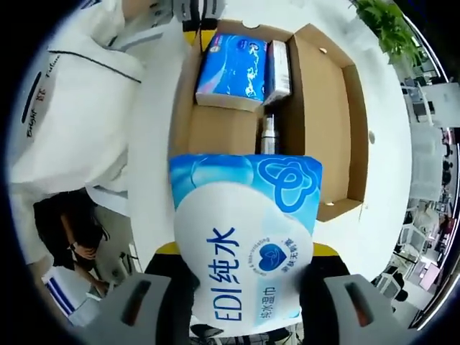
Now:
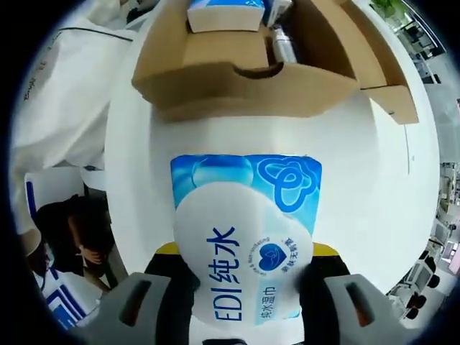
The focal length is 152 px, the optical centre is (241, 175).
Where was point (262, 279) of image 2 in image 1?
moved
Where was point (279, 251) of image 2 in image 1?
moved
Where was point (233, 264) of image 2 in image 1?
moved
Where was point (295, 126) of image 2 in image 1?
hidden
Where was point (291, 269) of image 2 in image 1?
moved
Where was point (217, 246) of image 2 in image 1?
moved
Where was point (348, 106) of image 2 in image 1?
hidden
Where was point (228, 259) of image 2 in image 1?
moved
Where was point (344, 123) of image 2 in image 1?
hidden
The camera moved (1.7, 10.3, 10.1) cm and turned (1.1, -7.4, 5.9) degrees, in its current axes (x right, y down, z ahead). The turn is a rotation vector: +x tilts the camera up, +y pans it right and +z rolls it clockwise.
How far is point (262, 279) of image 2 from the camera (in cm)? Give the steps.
Same point in image 1: it moved, so can't triangulate
Depth: about 6.3 cm
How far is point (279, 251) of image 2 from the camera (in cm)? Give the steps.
Same point in image 1: it moved, so can't triangulate
Depth: about 6.5 cm
